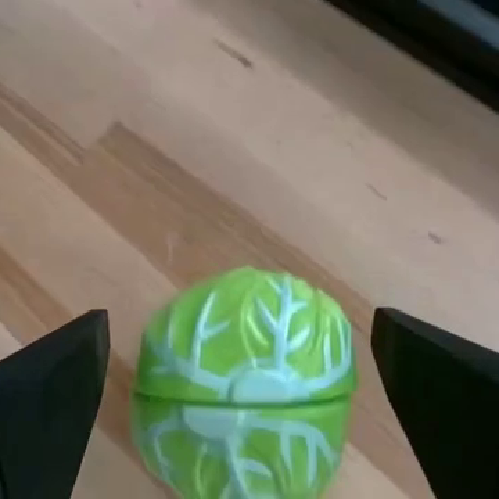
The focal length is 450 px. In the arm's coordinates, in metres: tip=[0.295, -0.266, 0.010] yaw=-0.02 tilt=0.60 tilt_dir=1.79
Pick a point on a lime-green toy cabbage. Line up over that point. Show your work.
Lime-green toy cabbage: at (246, 377)
Spot straight below the gripper: (247, 326)
Offset right in the image ≈ 0.001 m
Offset up in the image ≈ -0.011 m
Image right, in the arm's axes = (cos(yaw), sin(yaw)) = (cos(-0.02), sin(-0.02)) = (1.000, -0.020)
Image up, in the arm's axes = (-sin(yaw), cos(yaw)) = (0.020, 1.000)
Move = offset right × image right + offset up × image up = 0.001 × (1.000, -0.020) + (-0.011) × (0.020, 1.000) = (0.001, -0.011) m
New position = tip + move = (0.295, -0.266) + (0.001, -0.011) = (0.296, -0.277) m
Distance to move = √(0.001² + (-0.011)²) = 0.011 m
Already lined up (within 0.02 m)? 0.011 < 0.02, so yes
